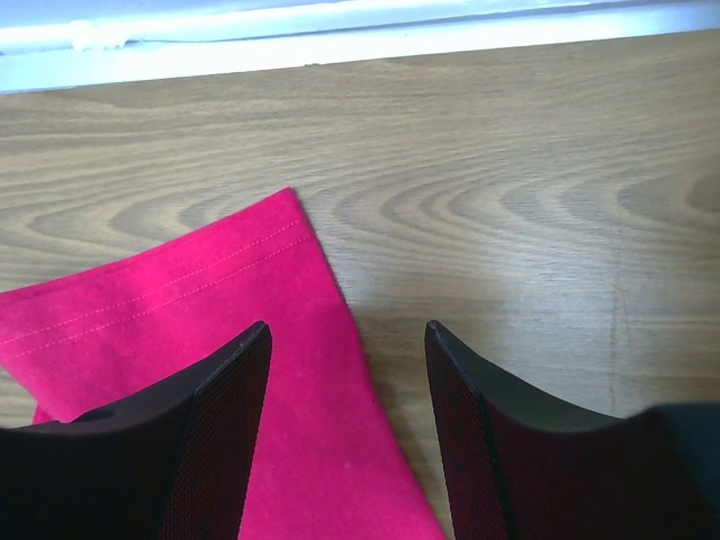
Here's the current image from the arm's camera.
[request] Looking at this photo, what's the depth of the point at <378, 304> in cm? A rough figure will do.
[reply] approximately 18 centimeters
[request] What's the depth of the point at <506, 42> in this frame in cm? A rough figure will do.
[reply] approximately 17 centimeters
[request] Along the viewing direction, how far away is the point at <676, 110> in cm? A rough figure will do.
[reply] approximately 16 centimeters
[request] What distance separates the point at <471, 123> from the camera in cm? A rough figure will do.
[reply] approximately 17 centimeters
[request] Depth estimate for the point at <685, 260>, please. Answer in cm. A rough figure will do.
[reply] approximately 16 centimeters
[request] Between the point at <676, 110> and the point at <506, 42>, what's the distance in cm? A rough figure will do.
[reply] approximately 7 centimeters
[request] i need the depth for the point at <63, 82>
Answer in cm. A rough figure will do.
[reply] approximately 21 centimeters
